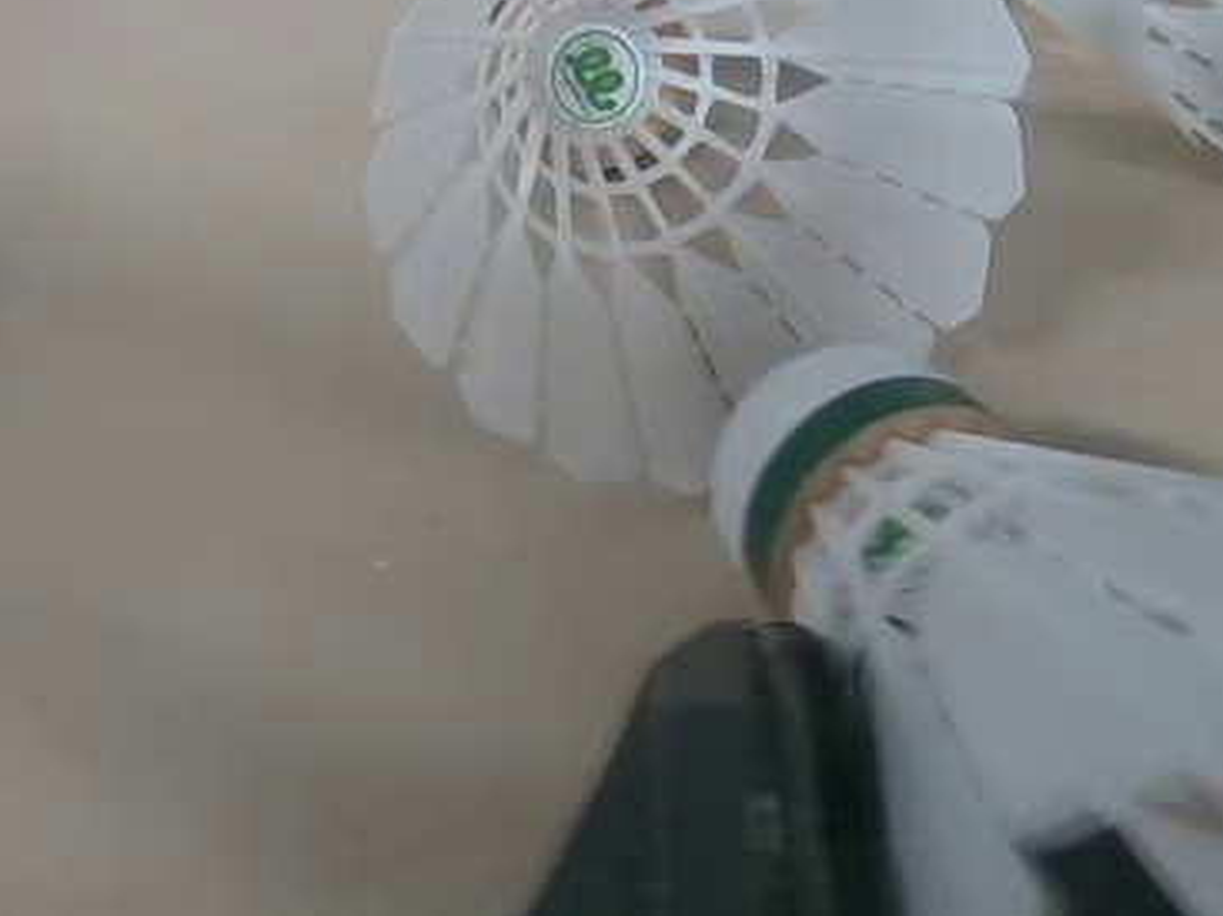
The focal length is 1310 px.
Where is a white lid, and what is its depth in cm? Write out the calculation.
Location: (827, 376)
Opposite edges: (713, 506), (882, 349)
Size in the image = sqrt((882 - 713)^2 + (506 - 349)^2) = 231 px
Actual size: about 2.0 cm
Depth = focal length * actual size / size in the image = 1310 * 2.0 / 231 = 11.3 cm
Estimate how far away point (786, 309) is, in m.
0.143
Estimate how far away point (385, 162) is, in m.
0.139
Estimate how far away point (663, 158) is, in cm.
14.3
